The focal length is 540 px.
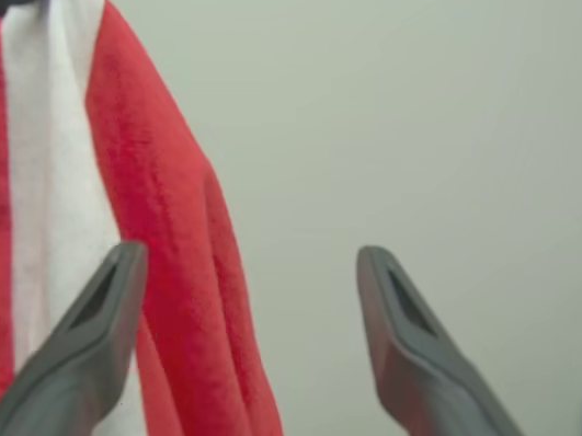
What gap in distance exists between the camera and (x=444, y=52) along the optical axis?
669 millimetres

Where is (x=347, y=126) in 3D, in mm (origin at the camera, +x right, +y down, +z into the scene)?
(73, -120, 718)

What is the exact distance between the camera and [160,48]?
0.754 meters

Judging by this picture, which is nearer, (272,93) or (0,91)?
(0,91)

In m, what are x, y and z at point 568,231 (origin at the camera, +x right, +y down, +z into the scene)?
(0.341, 0.018, 0.682)

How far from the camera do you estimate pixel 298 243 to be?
2.542 feet

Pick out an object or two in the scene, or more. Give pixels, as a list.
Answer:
- garment (184, 203)

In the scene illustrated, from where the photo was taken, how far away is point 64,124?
0.110 m

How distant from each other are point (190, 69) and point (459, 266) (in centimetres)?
45.7

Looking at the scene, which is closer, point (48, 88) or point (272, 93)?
point (48, 88)

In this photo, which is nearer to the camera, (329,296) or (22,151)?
(22,151)

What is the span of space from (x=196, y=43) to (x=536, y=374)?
0.645 metres

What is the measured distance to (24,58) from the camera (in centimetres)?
11.3

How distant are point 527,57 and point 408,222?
0.243 meters

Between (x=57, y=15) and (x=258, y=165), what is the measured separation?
650mm

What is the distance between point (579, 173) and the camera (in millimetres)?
665

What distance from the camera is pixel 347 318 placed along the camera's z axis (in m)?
0.779

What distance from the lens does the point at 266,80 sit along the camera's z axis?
2.399 ft
